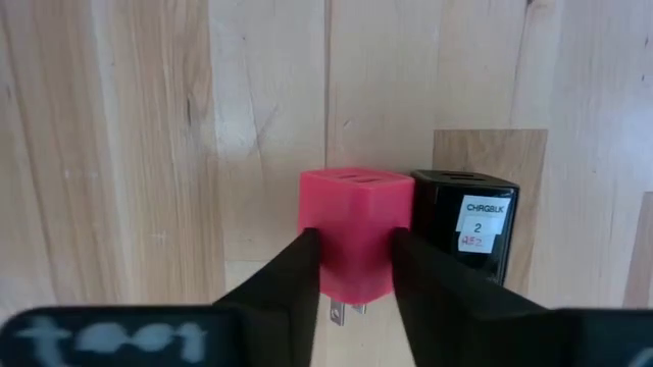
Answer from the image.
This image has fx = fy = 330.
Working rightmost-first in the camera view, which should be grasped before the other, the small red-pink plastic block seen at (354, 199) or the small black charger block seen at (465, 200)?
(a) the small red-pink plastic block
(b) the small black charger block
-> b
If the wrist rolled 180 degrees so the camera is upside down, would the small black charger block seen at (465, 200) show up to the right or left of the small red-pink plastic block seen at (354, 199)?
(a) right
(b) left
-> b
